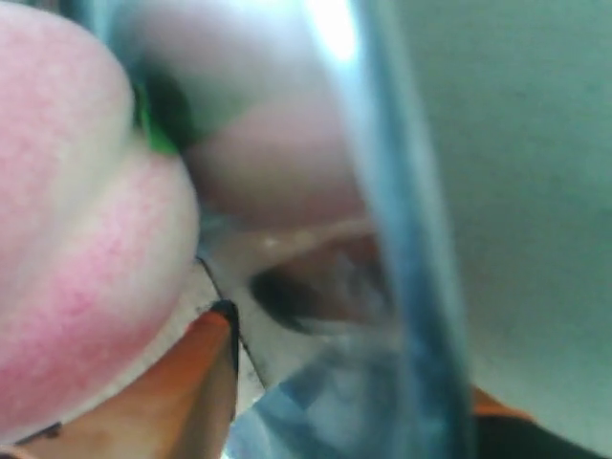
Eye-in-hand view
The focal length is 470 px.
hand lateral shift for the peach at 98,209	3.5 centimeters to the left.
